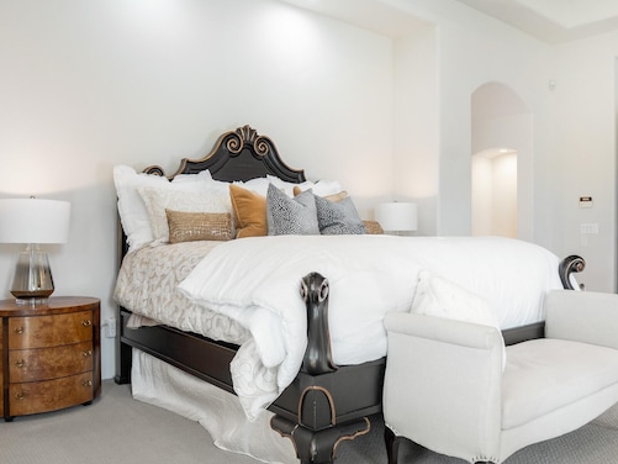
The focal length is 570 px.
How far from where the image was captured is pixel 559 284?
3.01m

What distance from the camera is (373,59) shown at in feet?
17.2

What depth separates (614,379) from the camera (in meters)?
2.32

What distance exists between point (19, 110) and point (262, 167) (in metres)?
1.62

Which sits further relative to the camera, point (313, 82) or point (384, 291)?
point (313, 82)

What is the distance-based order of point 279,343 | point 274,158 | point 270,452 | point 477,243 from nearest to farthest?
1. point 279,343
2. point 270,452
3. point 477,243
4. point 274,158

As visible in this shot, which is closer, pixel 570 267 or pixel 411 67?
pixel 570 267

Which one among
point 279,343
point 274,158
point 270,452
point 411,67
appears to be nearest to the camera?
point 279,343

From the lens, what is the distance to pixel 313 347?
1889mm

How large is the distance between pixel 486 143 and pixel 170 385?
4.82 metres

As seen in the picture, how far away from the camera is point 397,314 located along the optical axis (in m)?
2.06

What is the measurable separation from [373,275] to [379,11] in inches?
130

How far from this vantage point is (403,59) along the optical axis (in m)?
5.29

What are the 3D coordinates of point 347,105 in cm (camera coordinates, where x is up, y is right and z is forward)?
(112, 34, 504)

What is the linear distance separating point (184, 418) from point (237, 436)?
573 mm

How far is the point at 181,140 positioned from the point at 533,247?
2457 millimetres

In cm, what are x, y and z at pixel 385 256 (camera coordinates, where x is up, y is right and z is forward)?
(-9, 30, 223)

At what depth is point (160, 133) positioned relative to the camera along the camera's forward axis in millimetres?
3971

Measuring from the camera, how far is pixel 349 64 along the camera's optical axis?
16.6ft

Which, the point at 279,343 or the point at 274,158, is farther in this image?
the point at 274,158

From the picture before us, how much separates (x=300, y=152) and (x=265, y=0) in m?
1.20

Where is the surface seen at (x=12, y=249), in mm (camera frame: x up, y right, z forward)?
(-105, -1703, 3376)

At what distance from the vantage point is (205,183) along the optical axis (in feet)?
12.8
